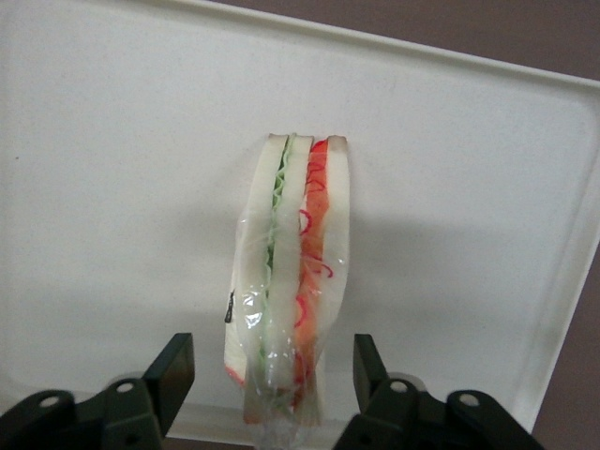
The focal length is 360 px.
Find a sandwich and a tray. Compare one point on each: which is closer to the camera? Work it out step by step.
Sandwich: pixel (289, 282), depth ≈ 15.1 cm
Tray: pixel (113, 187), depth ≈ 21.4 cm
Compare the depths: 15.1 < 21.4
Answer: sandwich
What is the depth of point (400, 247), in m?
0.230
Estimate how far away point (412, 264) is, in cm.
23.3
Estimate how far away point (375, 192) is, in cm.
22.2
